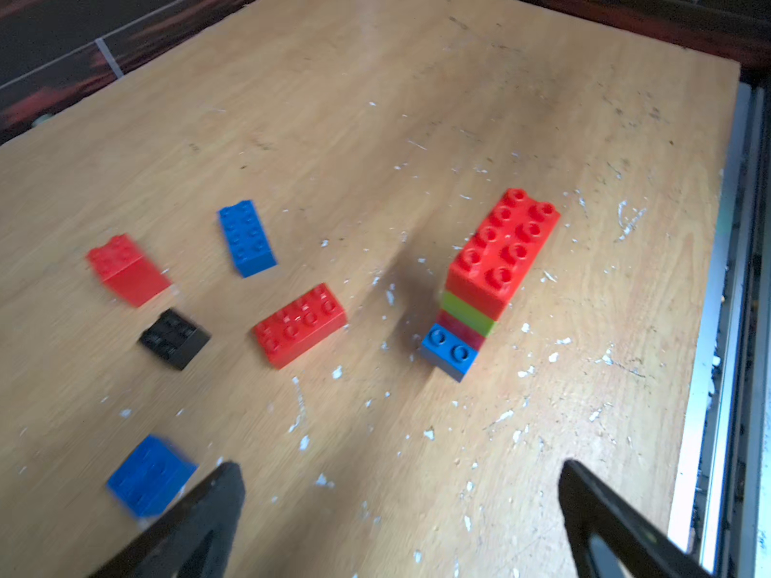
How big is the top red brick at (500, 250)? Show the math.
Physical size ≈ 6.4 cm
Opposite edges: (467, 303), (533, 200)
Size in the image = √((533 - 467)² + (303 - 200)²) = 122 px
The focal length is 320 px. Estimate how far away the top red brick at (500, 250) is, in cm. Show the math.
Depth = focal length · physical size / size in the image = 320 · 6.4 / 122 = 16.8 cm
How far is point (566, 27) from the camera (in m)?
0.502
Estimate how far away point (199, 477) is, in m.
0.210
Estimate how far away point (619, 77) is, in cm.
44.0
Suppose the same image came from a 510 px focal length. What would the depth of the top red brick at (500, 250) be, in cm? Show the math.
Depth = focal length · physical size / size in the image = 510 · 6.4 / 122 = 26.8 cm
